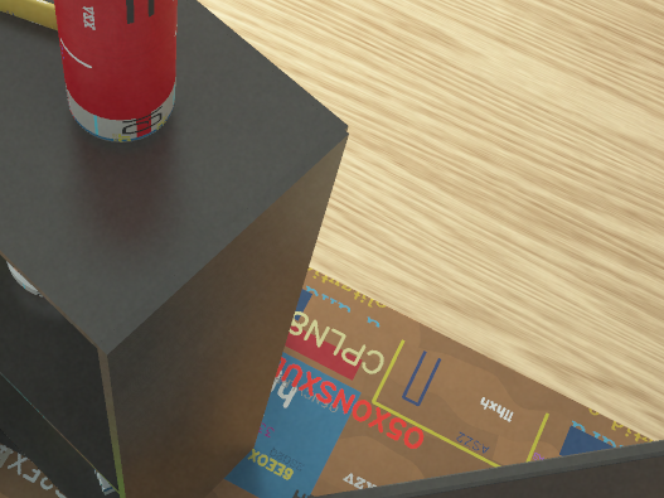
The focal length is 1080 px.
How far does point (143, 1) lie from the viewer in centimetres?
43.1

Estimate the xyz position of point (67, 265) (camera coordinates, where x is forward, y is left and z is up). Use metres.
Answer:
(0.495, 0.123, -0.008)

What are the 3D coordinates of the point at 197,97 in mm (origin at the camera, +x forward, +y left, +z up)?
(543, 68, 76)

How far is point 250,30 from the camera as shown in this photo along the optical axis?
2148 millimetres

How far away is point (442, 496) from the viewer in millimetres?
676

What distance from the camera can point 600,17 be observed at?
2.284 meters

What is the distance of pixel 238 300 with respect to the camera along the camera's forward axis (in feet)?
1.985

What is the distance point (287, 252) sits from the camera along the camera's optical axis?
2.032 ft

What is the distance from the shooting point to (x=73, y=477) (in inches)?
41.08

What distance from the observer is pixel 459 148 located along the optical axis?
2.099 metres

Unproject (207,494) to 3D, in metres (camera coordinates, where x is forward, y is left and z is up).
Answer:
(1.060, 0.123, -0.242)

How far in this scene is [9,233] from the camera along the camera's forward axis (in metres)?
0.497
